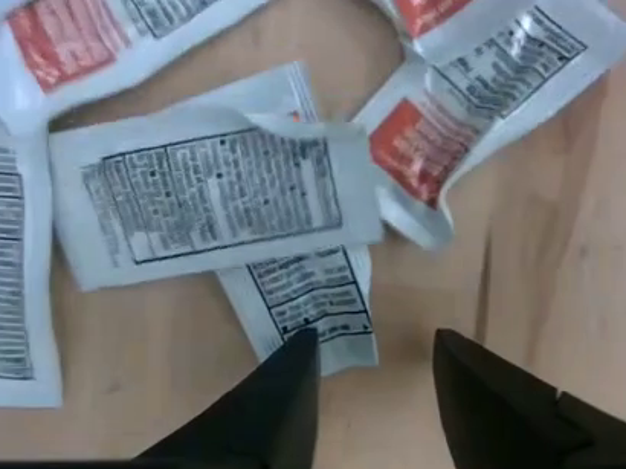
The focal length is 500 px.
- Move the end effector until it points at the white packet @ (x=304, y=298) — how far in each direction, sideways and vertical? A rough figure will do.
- left 18 millimetres, then up 14 millimetres
